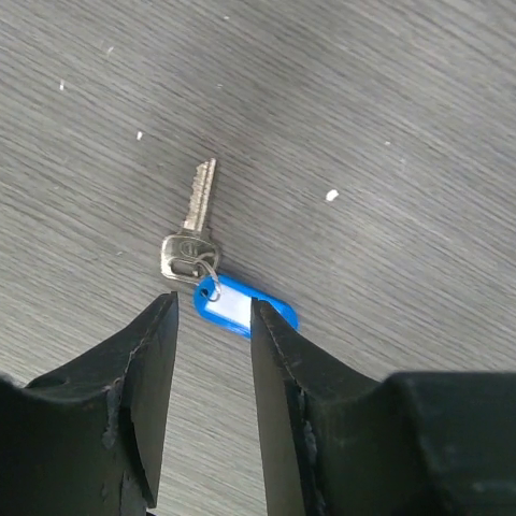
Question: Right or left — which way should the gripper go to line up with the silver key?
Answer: left

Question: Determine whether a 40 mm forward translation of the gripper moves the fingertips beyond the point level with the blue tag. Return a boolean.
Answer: True

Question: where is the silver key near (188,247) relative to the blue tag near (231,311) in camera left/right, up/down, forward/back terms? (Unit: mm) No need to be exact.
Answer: left: 18, up: 27, back: 4

